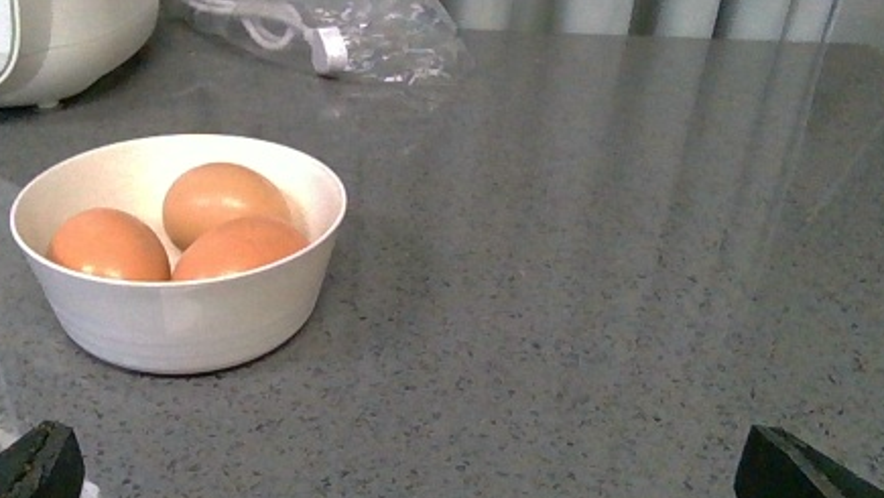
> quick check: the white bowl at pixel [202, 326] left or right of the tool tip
left
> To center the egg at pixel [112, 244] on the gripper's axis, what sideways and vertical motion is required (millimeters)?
left: 82 mm, down: 63 mm
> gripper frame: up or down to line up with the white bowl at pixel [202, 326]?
down
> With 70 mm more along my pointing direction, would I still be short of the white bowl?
yep
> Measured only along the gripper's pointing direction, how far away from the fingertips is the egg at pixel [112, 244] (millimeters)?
167 mm
